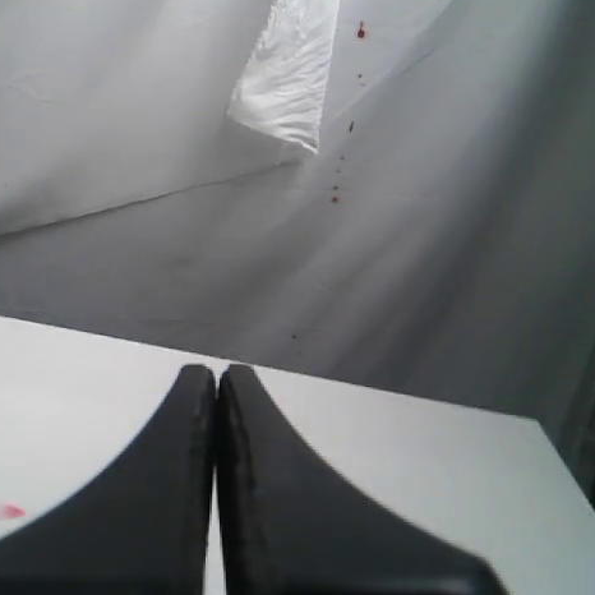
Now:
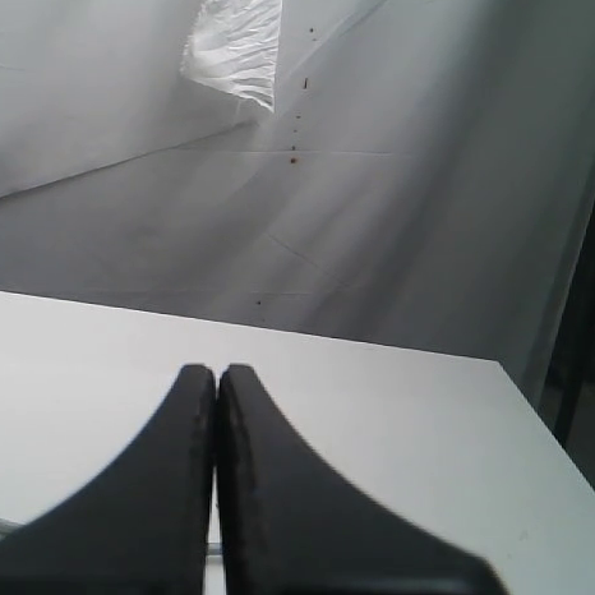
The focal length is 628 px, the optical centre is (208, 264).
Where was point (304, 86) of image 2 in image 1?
[350, 129]
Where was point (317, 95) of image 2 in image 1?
[361, 138]
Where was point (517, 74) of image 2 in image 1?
[566, 126]
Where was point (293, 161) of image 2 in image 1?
[334, 200]
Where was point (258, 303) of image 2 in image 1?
[291, 338]
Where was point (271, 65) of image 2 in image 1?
[317, 109]
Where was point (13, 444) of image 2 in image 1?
[53, 487]
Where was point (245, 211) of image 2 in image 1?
[284, 248]
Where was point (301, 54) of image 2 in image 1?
[348, 98]
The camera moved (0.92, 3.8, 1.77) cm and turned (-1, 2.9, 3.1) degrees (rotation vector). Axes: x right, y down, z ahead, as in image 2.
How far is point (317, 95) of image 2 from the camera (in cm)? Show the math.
Match in image 1: (361, 138)
Lens distortion: small
With the camera's turn undone = (361, 138) rotated by (1, -2.9, -3.1) degrees = (321, 121)
Disparity in y = 121 − 95 = 26 px
Pixels from centre = 121 − 264 = -143 px
Depth = (focal length × move down − pixels from centre × move ahead) ÷ disparity = (628 × 3.8 − (-143) × 1.77) ÷ 26 = (2386.4 − (-253.11)) ÷ 26 = 2639.51 ÷ 26 = 101.5 cm
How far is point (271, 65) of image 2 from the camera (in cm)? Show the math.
Match in image 1: (317, 109)
Lens distortion: small
With the camera's turn undone = (317, 109) rotated by (1, -2.9, -3.1) degrees = (276, 94)
Disparity in y = 94 − 65 = 29 px
Pixels from centre = 94 − 264 = -170 px
Depth = (focal length × move down − pixels from centre × move ahead) ÷ disparity = (628 × 3.8 − (-170) × 1.77) ÷ 29 = (2386.4 − (-300.9)) ÷ 29 = 2687.3 ÷ 29 = 92.7 cm
